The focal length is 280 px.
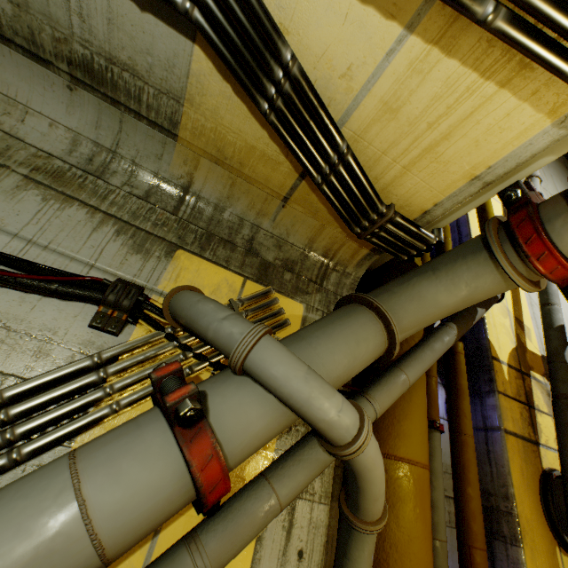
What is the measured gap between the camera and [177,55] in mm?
1859

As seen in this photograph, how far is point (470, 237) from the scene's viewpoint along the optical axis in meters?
5.12

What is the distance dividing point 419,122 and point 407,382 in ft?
6.81

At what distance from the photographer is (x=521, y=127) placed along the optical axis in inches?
69.9

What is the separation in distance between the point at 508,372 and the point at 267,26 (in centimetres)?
487

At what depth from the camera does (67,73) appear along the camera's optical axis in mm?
2121

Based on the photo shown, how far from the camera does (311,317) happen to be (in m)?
2.84

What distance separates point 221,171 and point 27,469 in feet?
7.94

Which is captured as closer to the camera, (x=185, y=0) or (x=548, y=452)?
(x=185, y=0)

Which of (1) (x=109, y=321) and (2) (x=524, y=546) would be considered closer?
(1) (x=109, y=321)

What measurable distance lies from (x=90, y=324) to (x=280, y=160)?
187cm

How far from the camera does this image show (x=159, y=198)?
2570 millimetres

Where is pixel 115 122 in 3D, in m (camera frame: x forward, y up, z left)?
(2.35, 1.34, 1.39)

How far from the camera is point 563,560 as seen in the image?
122 inches

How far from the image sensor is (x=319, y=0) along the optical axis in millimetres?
1494

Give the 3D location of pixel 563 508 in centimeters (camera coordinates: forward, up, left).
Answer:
(335, -264, -329)

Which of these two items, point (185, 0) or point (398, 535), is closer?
point (185, 0)

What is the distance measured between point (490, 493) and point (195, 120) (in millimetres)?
4991

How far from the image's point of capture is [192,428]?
1.31 m

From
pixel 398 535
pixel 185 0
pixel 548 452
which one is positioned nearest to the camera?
pixel 185 0

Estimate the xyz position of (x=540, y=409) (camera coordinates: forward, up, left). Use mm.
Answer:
(4012, -1774, -3617)

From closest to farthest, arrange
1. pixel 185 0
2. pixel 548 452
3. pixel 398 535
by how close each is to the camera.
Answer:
1. pixel 185 0
2. pixel 398 535
3. pixel 548 452

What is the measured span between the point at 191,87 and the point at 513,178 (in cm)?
247
